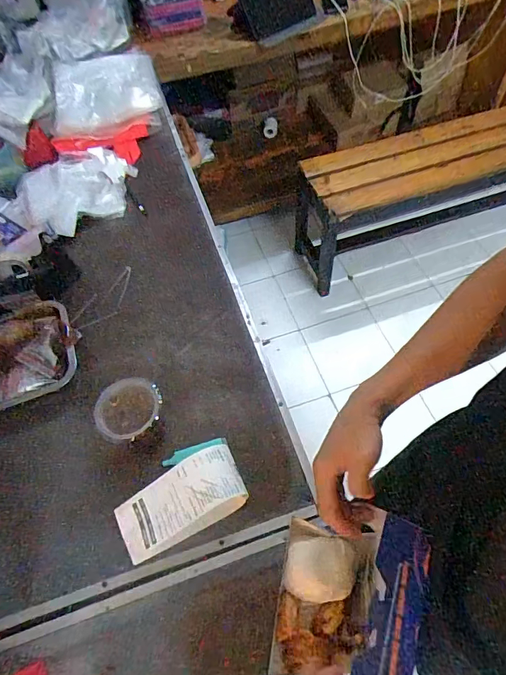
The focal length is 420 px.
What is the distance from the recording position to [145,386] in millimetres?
614

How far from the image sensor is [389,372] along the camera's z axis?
0.47 m

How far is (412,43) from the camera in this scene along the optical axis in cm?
152.0

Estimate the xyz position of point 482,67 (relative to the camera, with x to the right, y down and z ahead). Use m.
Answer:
(0.923, -1.087, 1.695)

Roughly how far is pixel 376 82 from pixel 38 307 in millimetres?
1594

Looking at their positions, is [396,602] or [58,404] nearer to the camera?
[396,602]

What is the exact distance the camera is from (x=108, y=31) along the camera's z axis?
1.42 meters

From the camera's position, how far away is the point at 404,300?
1719 mm

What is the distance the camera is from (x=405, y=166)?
1.50 meters

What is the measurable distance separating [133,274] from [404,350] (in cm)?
59.4

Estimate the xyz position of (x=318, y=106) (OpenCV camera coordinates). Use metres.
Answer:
(0.306, -1.084, 1.980)

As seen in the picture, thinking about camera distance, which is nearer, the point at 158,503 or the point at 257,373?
the point at 158,503

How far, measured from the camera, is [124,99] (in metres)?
1.14

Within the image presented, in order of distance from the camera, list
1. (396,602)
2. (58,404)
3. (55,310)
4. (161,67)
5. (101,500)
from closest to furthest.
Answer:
(396,602)
(101,500)
(58,404)
(55,310)
(161,67)

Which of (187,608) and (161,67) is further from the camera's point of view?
(161,67)

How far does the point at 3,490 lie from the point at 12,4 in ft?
6.29

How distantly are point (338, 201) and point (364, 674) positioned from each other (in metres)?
1.33

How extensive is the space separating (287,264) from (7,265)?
4.117 ft

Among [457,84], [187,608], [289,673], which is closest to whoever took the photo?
[289,673]

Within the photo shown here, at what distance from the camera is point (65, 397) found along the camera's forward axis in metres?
0.71

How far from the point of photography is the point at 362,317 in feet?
5.60

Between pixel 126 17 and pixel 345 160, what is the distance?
35.20 inches

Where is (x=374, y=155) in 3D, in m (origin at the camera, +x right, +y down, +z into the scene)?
(0.453, -0.675, 1.567)
